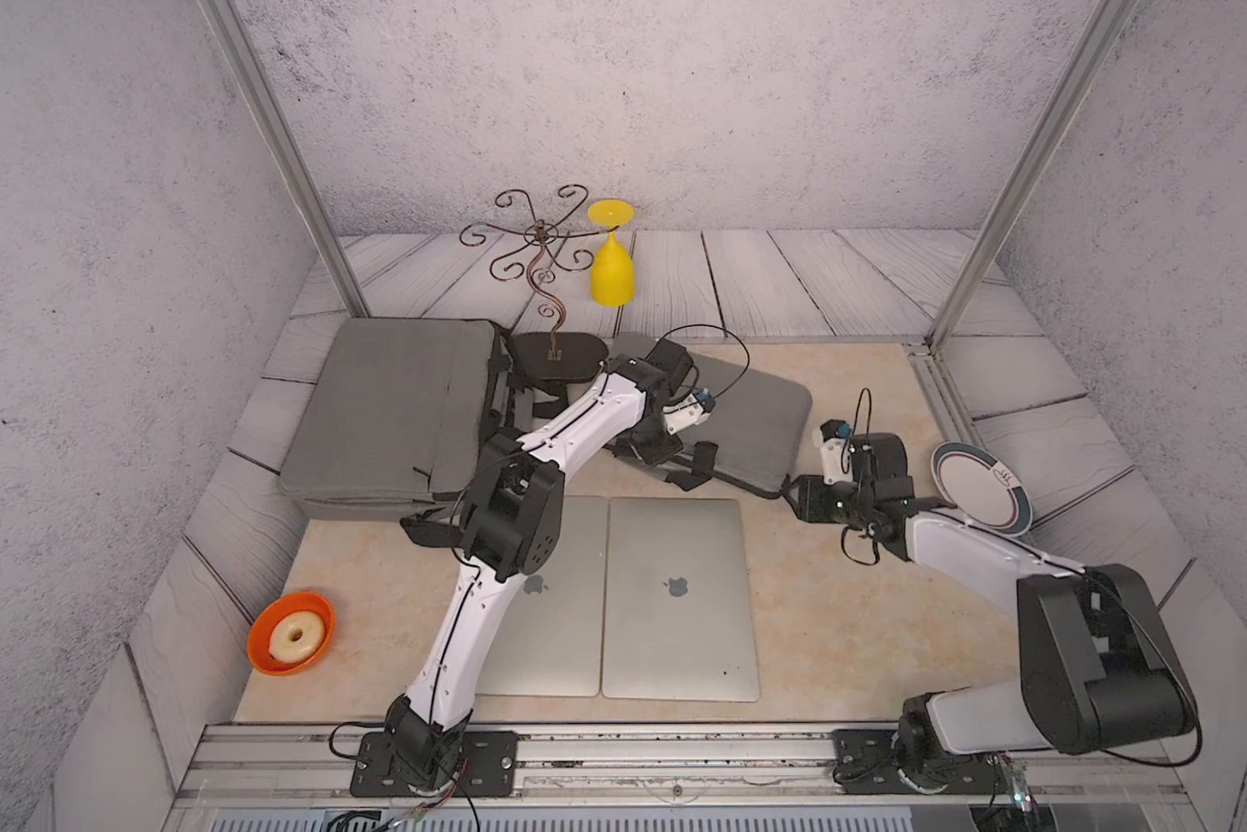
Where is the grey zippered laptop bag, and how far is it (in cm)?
(399, 416), 101.4 cm
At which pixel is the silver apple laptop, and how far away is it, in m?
(546, 638), 1.131 m
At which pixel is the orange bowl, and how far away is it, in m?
(259, 631), 0.817 m
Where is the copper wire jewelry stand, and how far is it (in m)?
(553, 355), 1.188 m
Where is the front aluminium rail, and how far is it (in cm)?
(762, 763), 75.8 cm
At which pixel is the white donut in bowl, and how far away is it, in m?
(294, 639), 0.817 m
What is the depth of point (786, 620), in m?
0.870
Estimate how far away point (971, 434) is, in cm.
114.0
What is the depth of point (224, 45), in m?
0.812
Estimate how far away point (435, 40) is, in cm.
84.2
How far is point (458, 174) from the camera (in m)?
0.995
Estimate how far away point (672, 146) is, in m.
0.961
